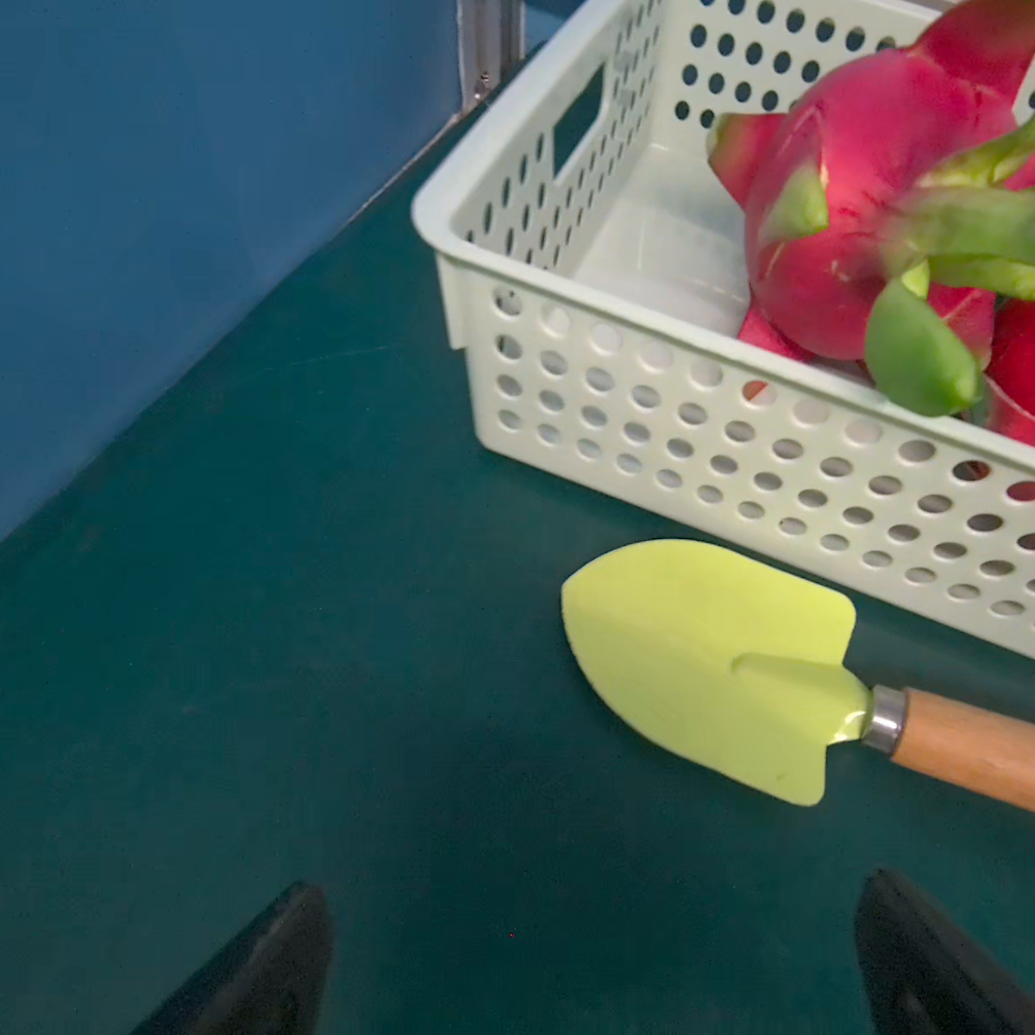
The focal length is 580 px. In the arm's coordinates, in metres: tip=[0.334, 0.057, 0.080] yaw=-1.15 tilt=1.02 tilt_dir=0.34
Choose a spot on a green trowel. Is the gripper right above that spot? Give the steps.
Green trowel: at (709, 664)
Going straight down, the gripper lands at: (552, 895)
Offset right in the image ≈ 0.048 m
Offset up in the image ≈ 0.059 m
Image right, in the arm's axes = (cos(yaw), sin(yaw)) = (cos(-1.15), sin(-1.15)) = (0.408, -0.913)
Image up, in the arm's axes = (-sin(yaw), cos(yaw)) = (0.913, 0.408)
Move = offset right × image right + offset up × image up = 0.048 × (0.408, -0.913) + 0.059 × (0.913, 0.408) = (0.073, -0.020) m
Target = tip + move = (0.334, 0.057) + (0.073, -0.020) = (0.407, 0.037) m
Distance to move = √(0.073² + (-0.020)²) = 0.076 m
Lined up (within 0.02 m)? 0.076 ≥ 0.02, so no
